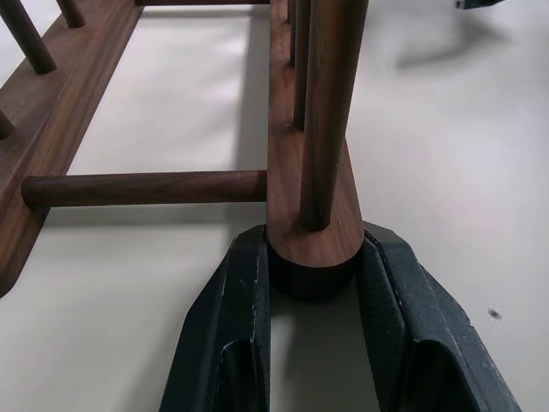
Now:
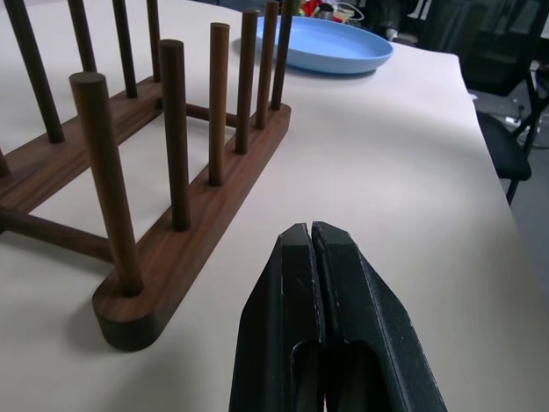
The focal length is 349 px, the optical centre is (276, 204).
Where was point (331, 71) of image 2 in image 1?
out of view
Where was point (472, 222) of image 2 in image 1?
[533, 48]
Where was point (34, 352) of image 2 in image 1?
[97, 327]
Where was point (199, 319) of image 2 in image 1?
hidden
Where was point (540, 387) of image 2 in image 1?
out of view
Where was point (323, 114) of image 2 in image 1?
out of view
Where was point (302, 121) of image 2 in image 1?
out of view
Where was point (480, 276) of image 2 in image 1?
out of view
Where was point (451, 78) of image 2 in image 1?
out of view
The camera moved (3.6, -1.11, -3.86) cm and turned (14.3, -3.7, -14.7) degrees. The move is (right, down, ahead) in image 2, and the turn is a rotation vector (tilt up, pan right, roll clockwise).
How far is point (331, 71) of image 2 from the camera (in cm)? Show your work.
Match in image 1: out of view, so can't triangulate
Estimated depth ≈ 41.9 cm
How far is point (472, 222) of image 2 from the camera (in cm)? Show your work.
Match in image 1: (533, 48)
Lens distortion: small
Corrected for the turn = (533, 48) rotated by (-14.3, 3.7, 14.7) degrees = (575, 208)
Disparity in x = 575 − 472 = 103 px
Pixels from centre = 575 − 276 = 299 px
Depth = (focal length × move right − pixels from centre × move ahead) / disparity = (349 × 3.6 − 299 × (-3.86)) / 103 = (1256.4 − (-1154.14)) / 103 = 2410.54 / 103 = 23.4 cm
